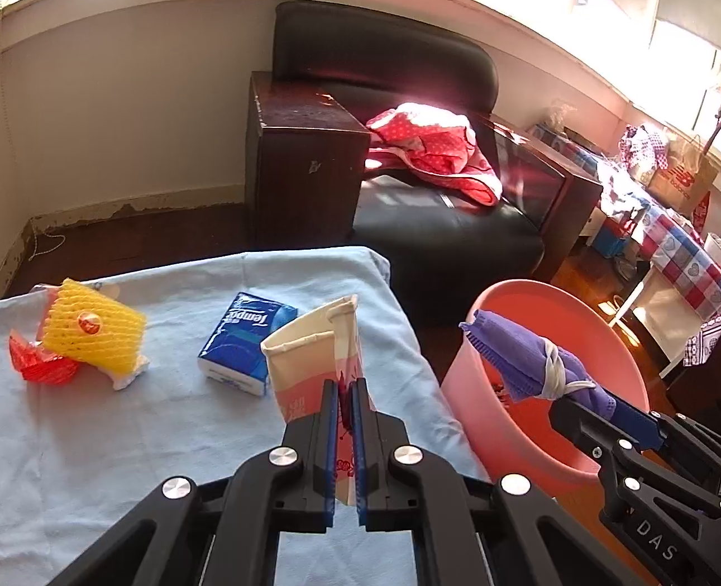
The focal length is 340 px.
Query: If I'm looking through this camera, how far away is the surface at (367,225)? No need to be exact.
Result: 67 centimetres.
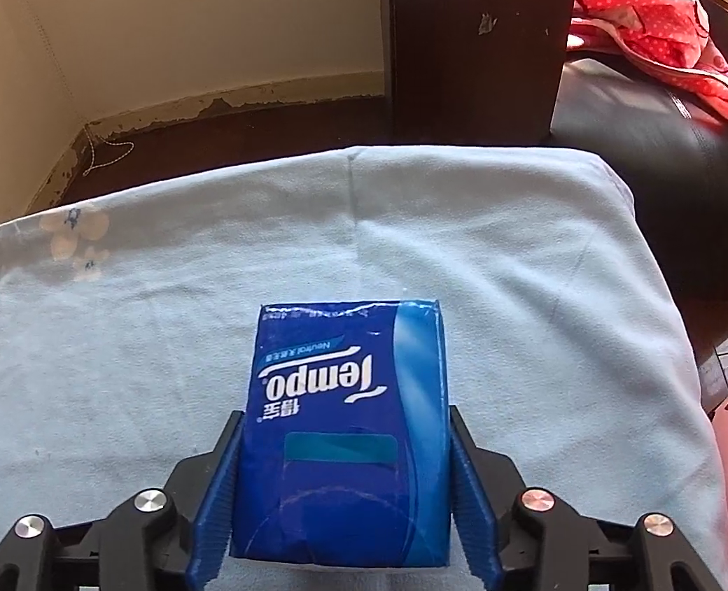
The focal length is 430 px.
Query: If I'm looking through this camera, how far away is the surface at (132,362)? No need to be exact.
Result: 16 centimetres.
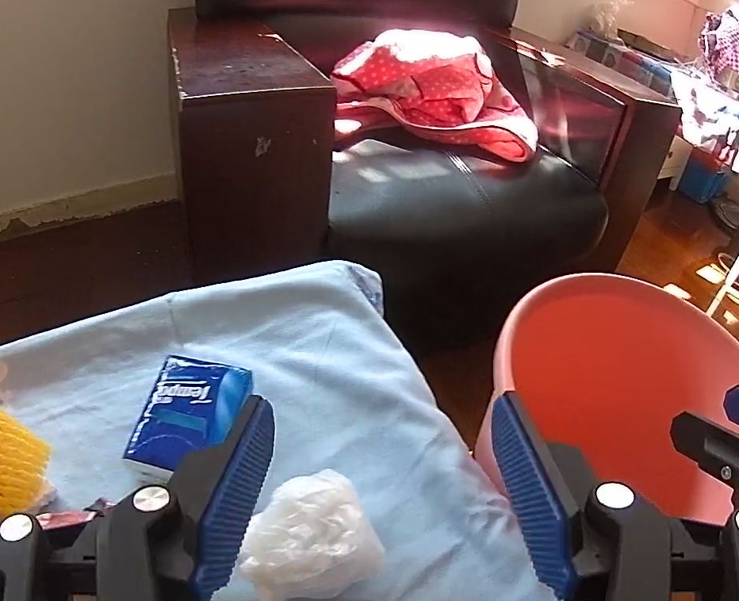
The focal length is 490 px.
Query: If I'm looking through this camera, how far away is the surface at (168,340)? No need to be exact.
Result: 30 centimetres.
